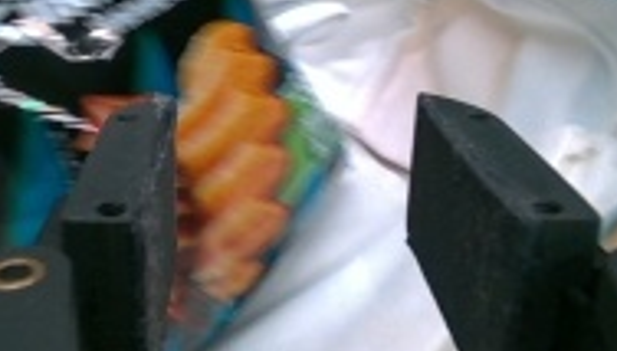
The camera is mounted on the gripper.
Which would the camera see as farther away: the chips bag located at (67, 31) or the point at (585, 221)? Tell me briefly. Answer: It would be the chips bag located at (67, 31).
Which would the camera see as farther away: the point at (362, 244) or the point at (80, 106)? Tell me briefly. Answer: It would be the point at (362, 244).
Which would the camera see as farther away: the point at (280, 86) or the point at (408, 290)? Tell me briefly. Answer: It would be the point at (408, 290).
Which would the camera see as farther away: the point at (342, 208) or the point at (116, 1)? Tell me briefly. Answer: It would be the point at (342, 208).
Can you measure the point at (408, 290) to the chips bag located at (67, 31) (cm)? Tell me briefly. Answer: Best guess: 15.9 cm.
